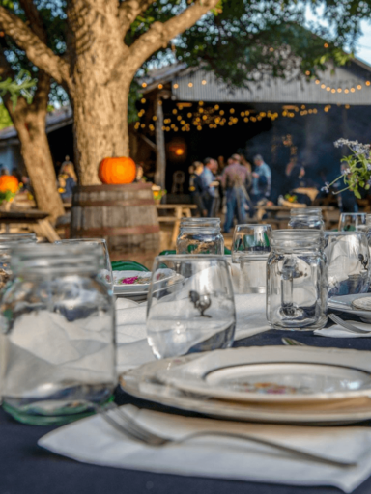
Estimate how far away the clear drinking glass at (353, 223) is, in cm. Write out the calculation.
Edges: (339, 221), (365, 221)
Real size ≈ 8.4 cm
Size in the image = 365 − 339 = 26 px
Focal length ≈ 650 px
Depth = focal length × real size ÷ size in the image = 650 × 8.4 ÷ 26 = 210.0 cm
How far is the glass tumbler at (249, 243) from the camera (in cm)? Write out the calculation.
Edges: (231, 248), (270, 248)
Real size ≈ 9.8 cm
Size in the image = 270 − 231 = 39 px
Depth = focal length × real size ÷ size in the image = 650 × 9.8 ÷ 39 = 163.3 cm
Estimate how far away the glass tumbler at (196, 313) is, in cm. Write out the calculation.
Edges: (187, 254), (187, 354)
Real size ≈ 12.2 cm
Size in the image = 354 − 254 = 100 px
Depth = focal length × real size ÷ size in the image = 650 × 12.2 ÷ 100 = 79.3 cm
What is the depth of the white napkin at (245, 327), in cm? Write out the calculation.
Edges: (117, 341), (265, 306)
Real size ≈ 23.9 cm
Size in the image = √((265 − 117)² + (341 − 306)²) = 152 px
Depth = focal length × real size ÷ size in the image = 650 × 23.9 ÷ 152 = 102.2 cm
